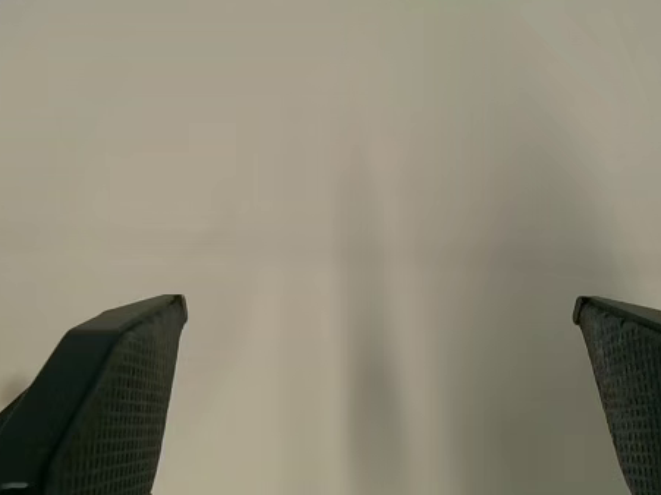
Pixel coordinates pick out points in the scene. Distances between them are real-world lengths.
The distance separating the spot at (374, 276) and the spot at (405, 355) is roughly 4 cm.
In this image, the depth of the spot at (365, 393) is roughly 21 cm.
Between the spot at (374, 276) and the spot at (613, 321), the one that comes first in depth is the spot at (613, 321).
